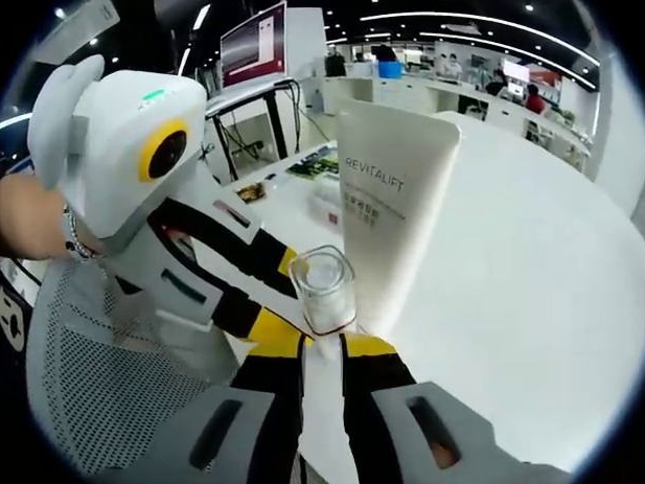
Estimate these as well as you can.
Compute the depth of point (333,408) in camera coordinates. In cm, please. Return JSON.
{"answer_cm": 14.6}

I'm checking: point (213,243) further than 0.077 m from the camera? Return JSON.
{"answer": true}

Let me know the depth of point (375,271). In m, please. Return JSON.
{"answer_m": 0.108}

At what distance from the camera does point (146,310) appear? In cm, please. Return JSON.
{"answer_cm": 7.9}

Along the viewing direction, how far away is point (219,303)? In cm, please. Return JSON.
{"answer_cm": 10.3}

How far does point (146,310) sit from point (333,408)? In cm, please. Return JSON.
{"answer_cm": 15.7}

